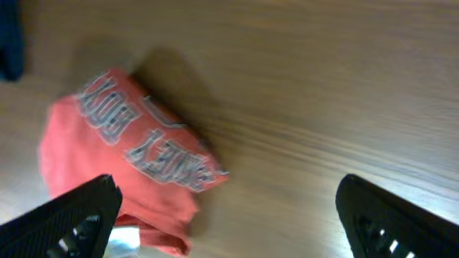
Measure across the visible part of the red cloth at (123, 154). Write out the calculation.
Actual span ≈ 18.9 cm
Edges: (49, 114), (195, 192)
Span in pixels = sqrt((195 - 49)^2 + (192 - 114)^2) = 166 px
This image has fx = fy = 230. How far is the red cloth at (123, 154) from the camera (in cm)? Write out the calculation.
Depth = focal length * actual span / span in pixels = 230 * 18.9 / 166 = 26.2 cm
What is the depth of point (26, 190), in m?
0.44
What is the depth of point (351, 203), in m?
0.09
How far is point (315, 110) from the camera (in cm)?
26.4
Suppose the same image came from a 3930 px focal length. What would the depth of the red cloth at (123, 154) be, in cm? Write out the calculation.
Depth = focal length * actual span / span in pixels = 3930 * 18.9 / 166 = 447.5 cm
